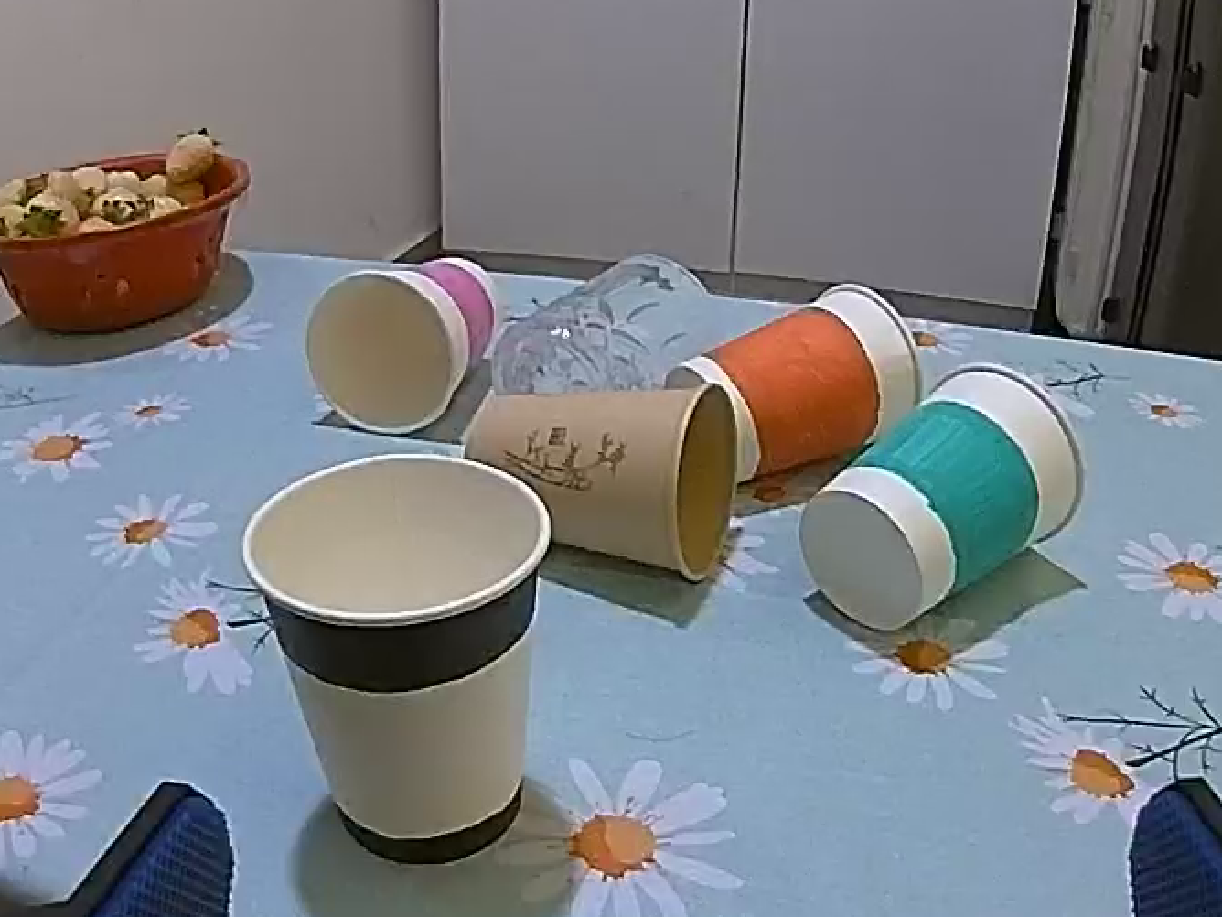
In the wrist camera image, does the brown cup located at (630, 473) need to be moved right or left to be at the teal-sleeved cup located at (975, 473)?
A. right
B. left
A
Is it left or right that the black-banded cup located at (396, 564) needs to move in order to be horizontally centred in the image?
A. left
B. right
B
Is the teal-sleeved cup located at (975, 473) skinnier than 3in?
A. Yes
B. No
A
